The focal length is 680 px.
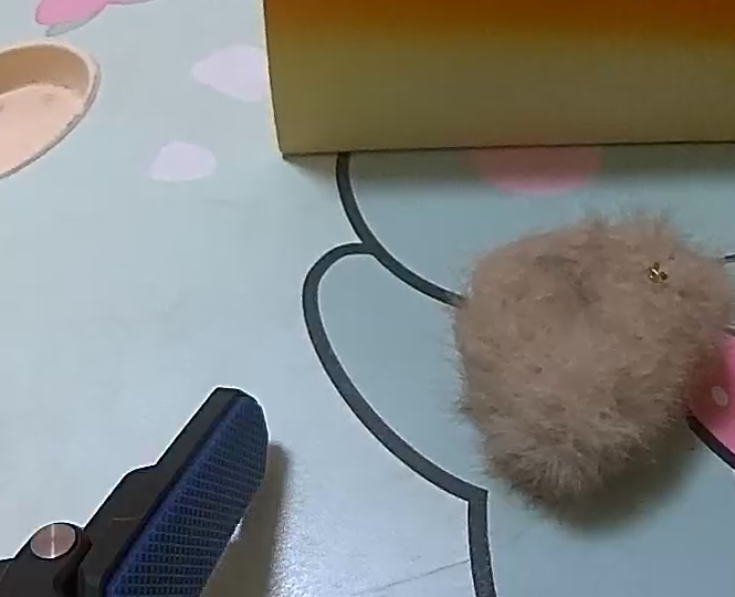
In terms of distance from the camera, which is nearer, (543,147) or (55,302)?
(55,302)

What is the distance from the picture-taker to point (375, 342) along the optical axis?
0.14 meters

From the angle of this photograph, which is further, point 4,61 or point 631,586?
point 4,61

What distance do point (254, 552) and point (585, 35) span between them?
13.7 centimetres

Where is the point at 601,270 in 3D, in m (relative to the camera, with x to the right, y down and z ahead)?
(0.042, -0.005, 0.118)

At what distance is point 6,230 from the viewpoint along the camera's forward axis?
172 millimetres

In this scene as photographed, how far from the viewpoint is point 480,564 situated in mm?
115

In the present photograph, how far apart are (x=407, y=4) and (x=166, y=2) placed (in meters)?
0.14

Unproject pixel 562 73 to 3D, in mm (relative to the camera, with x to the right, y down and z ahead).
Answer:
(48, -57, 161)

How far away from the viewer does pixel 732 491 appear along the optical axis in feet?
0.38

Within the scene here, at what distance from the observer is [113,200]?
0.18m

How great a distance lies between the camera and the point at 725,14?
0.14m

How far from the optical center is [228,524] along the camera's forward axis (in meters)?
0.11

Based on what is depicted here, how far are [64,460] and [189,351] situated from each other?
3.7 centimetres

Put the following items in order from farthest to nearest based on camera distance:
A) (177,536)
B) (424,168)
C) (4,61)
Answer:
1. (4,61)
2. (424,168)
3. (177,536)

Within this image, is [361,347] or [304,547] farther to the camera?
[361,347]

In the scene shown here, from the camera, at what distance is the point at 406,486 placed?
0.410 ft

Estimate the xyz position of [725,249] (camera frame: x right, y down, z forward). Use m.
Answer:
(0.090, -0.011, 0.156)

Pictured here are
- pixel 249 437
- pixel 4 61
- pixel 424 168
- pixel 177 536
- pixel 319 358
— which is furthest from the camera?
pixel 4 61

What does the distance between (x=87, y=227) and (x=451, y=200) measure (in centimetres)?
9.7

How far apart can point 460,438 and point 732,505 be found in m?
0.06

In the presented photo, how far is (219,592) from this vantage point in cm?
11.4
